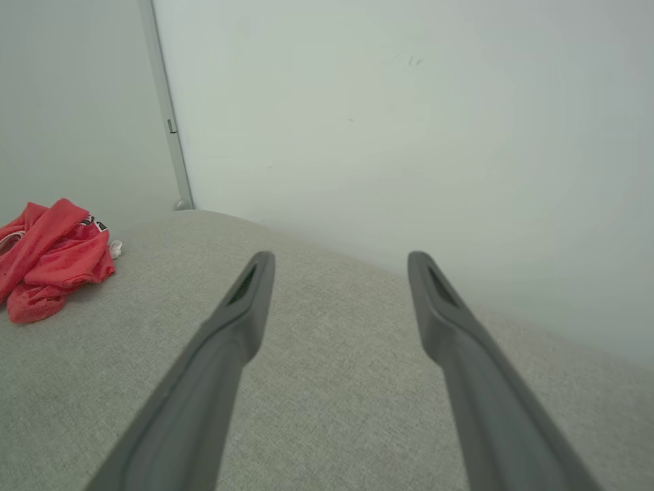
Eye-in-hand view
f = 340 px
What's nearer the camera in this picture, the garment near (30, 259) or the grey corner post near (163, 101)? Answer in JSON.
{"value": "garment"}
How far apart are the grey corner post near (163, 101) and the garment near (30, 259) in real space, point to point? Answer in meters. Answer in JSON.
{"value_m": 0.635}
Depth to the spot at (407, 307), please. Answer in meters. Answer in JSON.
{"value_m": 0.368}
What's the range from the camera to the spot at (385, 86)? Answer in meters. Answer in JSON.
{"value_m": 0.521}
